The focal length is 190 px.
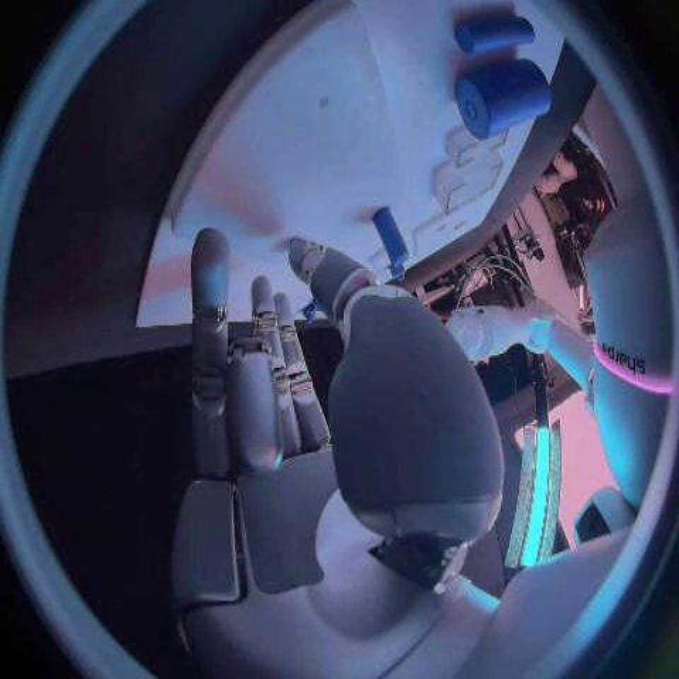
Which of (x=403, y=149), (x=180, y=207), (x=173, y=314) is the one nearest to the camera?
(x=180, y=207)

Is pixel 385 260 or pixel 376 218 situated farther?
pixel 385 260

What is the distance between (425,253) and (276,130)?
33.9cm

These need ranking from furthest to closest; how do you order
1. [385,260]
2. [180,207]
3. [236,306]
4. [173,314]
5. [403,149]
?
[385,260]
[236,306]
[173,314]
[403,149]
[180,207]

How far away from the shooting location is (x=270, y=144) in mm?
69

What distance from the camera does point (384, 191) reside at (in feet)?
0.446

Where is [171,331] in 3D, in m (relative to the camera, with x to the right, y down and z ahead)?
(-0.176, -0.005, 0.159)

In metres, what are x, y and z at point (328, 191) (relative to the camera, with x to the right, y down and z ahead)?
(-0.005, -0.079, 0.114)

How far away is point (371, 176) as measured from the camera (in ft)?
0.380

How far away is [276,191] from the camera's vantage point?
3.77 inches

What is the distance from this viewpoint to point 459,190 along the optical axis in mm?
137

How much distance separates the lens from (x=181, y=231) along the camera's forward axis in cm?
8.0

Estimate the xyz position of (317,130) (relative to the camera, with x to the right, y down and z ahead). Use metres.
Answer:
(-0.009, -0.082, 0.073)

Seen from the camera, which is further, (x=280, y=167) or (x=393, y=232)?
(x=393, y=232)

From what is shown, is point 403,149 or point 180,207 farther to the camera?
point 403,149

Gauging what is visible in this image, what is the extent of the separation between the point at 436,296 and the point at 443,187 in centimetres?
159.8

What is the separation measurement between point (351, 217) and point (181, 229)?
0.419ft

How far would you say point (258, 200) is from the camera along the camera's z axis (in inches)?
3.71

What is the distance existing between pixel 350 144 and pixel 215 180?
7.4 cm

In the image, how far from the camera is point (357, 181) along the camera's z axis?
11.6cm

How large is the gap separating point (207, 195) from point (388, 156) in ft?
0.369

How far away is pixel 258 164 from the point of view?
0.075m

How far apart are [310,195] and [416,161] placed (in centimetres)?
8.6
